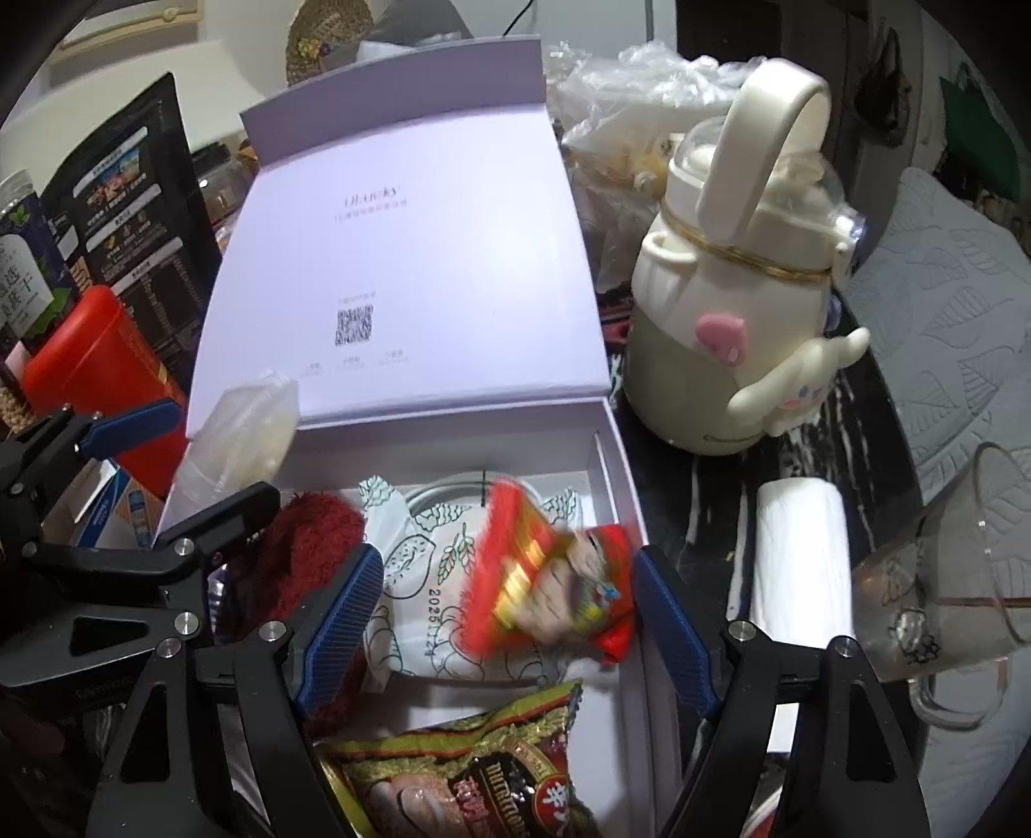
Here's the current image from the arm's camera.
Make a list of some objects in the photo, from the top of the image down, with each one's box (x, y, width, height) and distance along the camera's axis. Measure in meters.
white water bottle: [624, 59, 245, 395], 0.112 m
clear plastic bag: [160, 373, 140, 157], 0.121 m
white printed packet: [359, 476, 222, 215], 0.133 m
red snack packet: [459, 483, 174, 180], 0.100 m
dark red fuzzy cloth: [244, 493, 122, 244], 0.135 m

